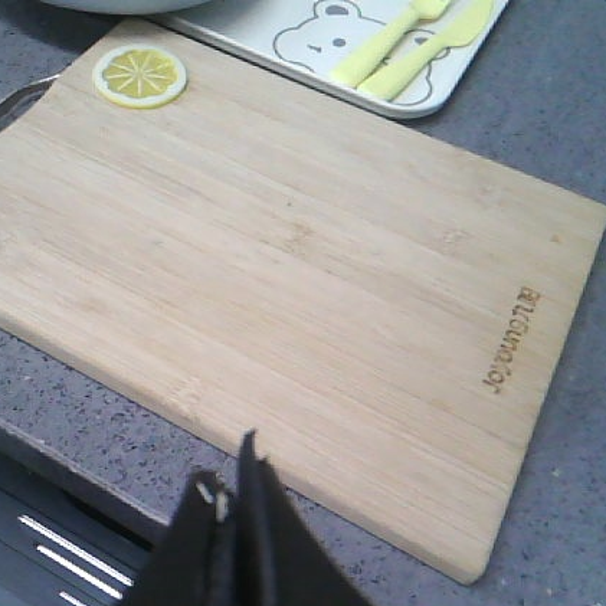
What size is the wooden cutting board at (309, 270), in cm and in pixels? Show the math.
Physical size: about 32.0 cm
Endpoints: (27, 114), (542, 399)
Size in the image = sqrt((542 - 27)^2 + (399 - 114)^2) = 589 px
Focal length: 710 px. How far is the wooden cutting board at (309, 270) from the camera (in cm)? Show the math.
Depth = focal length * physical size / size in the image = 710 * 32.0 / 589 = 38.6 cm
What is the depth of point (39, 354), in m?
0.349
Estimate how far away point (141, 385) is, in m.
0.327
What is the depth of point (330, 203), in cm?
39.6
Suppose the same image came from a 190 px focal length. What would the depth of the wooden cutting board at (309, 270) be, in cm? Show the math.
Depth = focal length * physical size / size in the image = 190 * 32.0 / 589 = 10.3 cm
